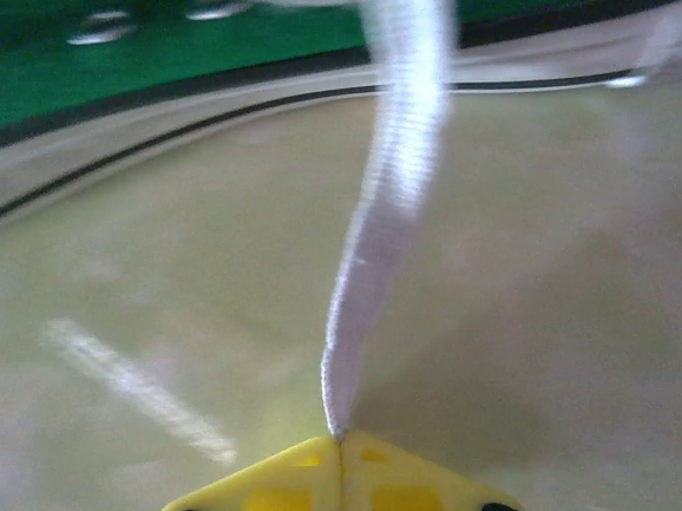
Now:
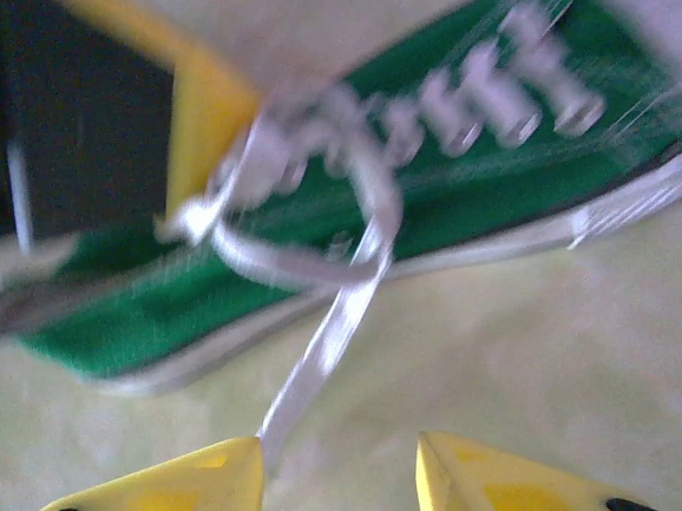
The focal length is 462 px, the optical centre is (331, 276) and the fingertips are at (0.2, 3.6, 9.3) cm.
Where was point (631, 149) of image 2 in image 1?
out of view
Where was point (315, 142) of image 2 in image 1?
out of view
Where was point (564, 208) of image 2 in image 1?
[653, 6]
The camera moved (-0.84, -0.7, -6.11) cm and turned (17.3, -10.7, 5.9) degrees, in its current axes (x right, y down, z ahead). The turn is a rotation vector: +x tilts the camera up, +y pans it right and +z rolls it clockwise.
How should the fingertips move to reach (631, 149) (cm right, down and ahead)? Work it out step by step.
Match in image 1: out of view, so can't triangulate
Depth by eye ≈ 12.1 cm
Right of the camera ≈ 8.0 cm
Down from the camera ≈ -3.4 cm
From the fingertips = (right, down, depth) - fingertips = (8.0, -3.4, 12.1) - (0.2, 3.6, 9.3) = (7.8, -7.0, 2.8) cm
Is that point where the fingertips would close? no
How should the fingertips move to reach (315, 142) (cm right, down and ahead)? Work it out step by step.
Match in image 1: out of view, so can't triangulate
Depth by eye ≈ 11.7 cm
Right of the camera = (x - centre x) × depth / focal length = (315 - 331) × 11.7 / 462 = -0.4 cm
Down from the camera = (y - centre y) × depth / focal length = (142 - 276) × 11.7 / 462 = -3.4 cm
From the fingertips = (right, down, depth) - fingertips = (-0.4, -3.4, 11.7) - (0.2, 3.6, 9.3) = (-0.6, -7.0, 2.4) cm
Is that point where the fingertips would close? no
